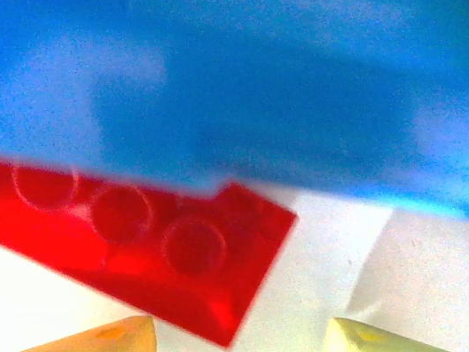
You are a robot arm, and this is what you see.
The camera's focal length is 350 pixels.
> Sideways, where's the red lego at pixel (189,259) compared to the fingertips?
0.011 metres to the left
